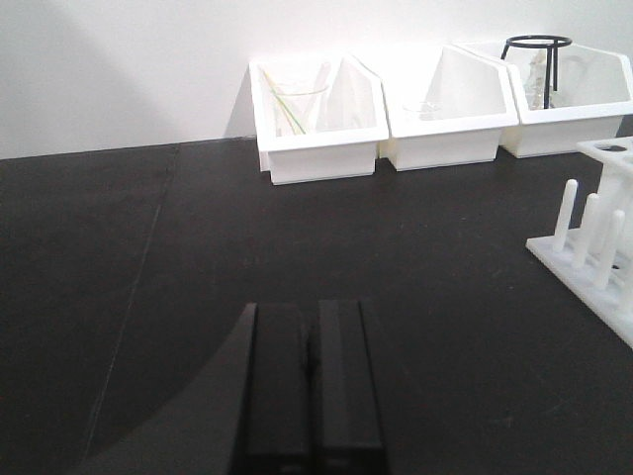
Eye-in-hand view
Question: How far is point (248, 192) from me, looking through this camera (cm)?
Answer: 60.2 centimeters

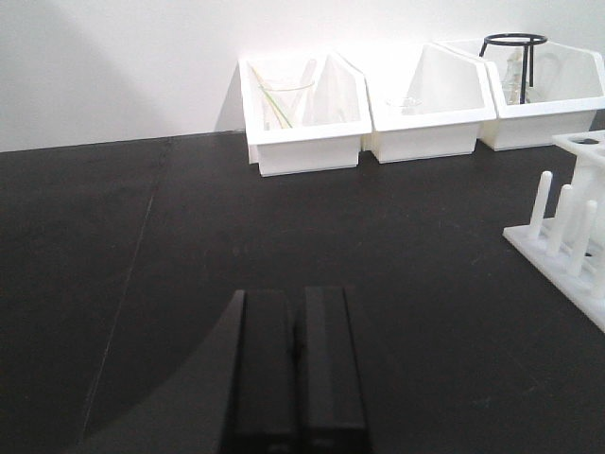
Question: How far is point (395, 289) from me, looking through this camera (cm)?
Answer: 39.3 centimeters

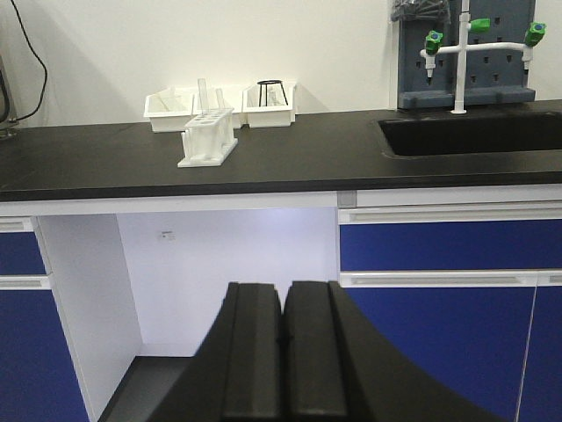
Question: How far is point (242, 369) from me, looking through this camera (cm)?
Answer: 7.9 centimeters

